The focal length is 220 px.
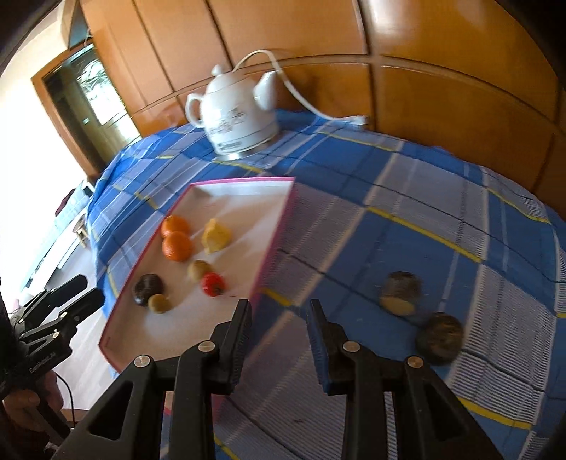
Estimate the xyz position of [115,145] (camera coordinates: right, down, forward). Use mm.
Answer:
(-3139, -1957, 2973)

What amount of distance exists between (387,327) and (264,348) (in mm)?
116

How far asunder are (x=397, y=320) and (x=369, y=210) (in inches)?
5.59

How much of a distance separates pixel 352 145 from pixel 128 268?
44.4 cm

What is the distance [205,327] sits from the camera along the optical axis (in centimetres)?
21.0

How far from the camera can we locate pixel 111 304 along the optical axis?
26.6 cm

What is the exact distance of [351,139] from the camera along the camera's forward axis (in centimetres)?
36.2

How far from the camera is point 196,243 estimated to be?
288 mm

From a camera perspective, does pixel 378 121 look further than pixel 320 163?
Yes

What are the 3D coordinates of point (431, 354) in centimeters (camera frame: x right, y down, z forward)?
(12.8, 8.9, 13.2)

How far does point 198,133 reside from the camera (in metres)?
0.61

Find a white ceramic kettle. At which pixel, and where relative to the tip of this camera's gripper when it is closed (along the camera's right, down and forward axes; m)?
(235, 113), offset (-0.080, -0.281, 0.209)

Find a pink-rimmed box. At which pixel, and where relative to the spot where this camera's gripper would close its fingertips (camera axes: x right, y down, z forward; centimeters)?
(272, 243), offset (-0.7, -4.0, 9.5)

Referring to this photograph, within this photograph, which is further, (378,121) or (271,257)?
(378,121)

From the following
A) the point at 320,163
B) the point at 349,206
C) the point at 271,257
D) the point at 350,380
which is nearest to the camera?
the point at 350,380

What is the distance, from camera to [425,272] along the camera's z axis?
193 millimetres

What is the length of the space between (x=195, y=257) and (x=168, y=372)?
221mm

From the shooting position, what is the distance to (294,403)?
0.495 feet

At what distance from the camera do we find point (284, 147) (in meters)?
0.39
